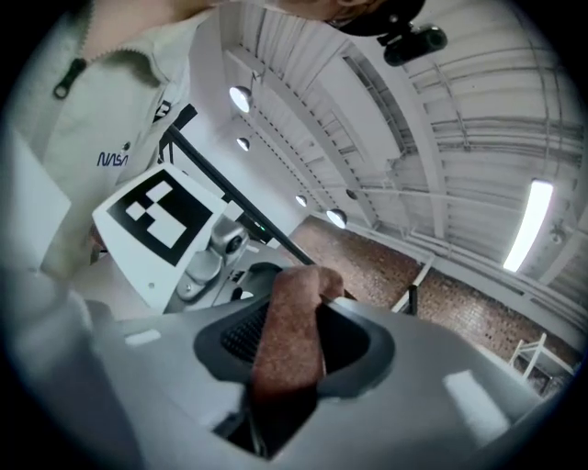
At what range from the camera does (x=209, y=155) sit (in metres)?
4.577

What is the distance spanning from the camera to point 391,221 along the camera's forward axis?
311.5 centimetres

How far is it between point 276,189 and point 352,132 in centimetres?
431.8

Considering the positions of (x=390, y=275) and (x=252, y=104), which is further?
(x=390, y=275)

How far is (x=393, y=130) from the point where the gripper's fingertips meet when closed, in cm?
221.0

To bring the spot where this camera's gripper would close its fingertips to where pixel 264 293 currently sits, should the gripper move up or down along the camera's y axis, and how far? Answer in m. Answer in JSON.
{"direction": "down", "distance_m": 0.026}

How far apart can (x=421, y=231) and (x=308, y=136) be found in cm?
340.2

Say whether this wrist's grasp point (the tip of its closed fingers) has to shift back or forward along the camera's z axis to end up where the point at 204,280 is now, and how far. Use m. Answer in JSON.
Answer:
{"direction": "back", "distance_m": 0.019}

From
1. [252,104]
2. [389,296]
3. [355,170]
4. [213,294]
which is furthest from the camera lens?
[355,170]

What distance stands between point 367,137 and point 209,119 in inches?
218.33

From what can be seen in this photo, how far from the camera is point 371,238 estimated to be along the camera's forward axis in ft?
11.315

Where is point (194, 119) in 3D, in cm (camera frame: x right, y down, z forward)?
(-379.2, -413.8, 369.5)

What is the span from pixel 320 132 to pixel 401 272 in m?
3.295

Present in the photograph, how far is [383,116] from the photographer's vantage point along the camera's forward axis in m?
1.206

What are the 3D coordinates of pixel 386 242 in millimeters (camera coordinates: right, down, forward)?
(2224, 325, 3022)

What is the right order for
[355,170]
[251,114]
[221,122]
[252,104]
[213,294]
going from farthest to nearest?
[221,122]
[251,114]
[355,170]
[252,104]
[213,294]

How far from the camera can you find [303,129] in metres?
2.925

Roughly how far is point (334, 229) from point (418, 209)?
9.808ft

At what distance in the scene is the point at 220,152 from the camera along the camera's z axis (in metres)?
4.691

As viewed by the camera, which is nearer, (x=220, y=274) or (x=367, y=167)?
(x=220, y=274)

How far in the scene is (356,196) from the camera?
2785mm

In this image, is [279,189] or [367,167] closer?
[367,167]

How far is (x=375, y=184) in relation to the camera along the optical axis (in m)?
2.676

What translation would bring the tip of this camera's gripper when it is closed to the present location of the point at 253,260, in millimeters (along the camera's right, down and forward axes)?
(-35, -22, 27)

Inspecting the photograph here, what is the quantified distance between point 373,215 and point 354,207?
76.2cm

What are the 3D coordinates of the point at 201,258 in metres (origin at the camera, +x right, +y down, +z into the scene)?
(-0.072, 0.022, 0.094)

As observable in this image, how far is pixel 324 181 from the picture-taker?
4.367 m
